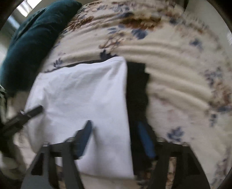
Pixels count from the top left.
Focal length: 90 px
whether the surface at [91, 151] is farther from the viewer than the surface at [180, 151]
Yes
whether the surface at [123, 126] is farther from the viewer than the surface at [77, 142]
Yes
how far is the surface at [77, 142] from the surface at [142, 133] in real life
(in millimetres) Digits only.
60
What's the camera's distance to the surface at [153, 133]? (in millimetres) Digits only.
72
